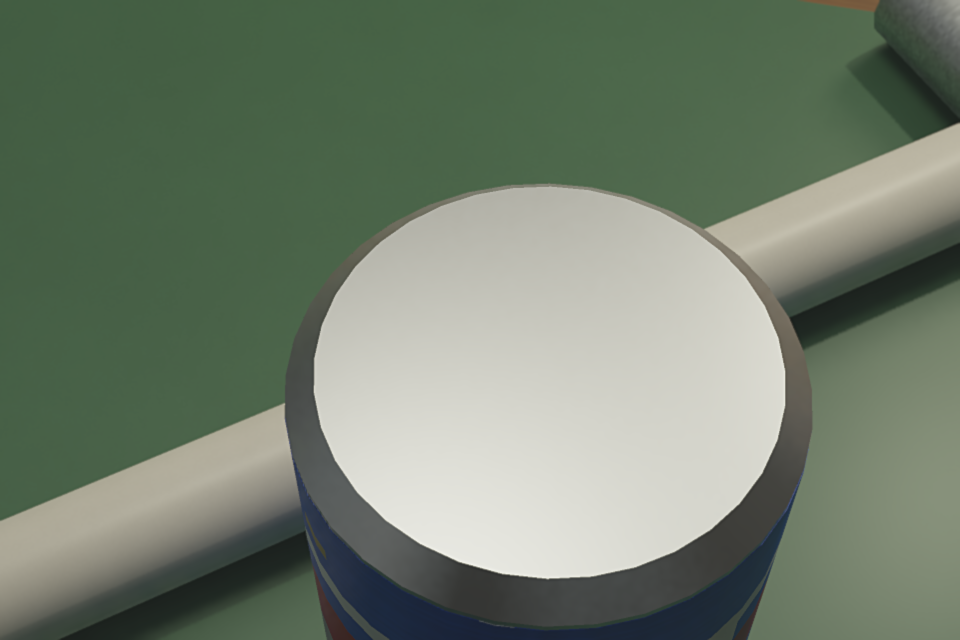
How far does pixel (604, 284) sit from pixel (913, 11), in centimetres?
21.0cm

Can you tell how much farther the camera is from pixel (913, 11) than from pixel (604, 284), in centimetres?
17.6cm

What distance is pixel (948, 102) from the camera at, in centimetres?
37.2cm

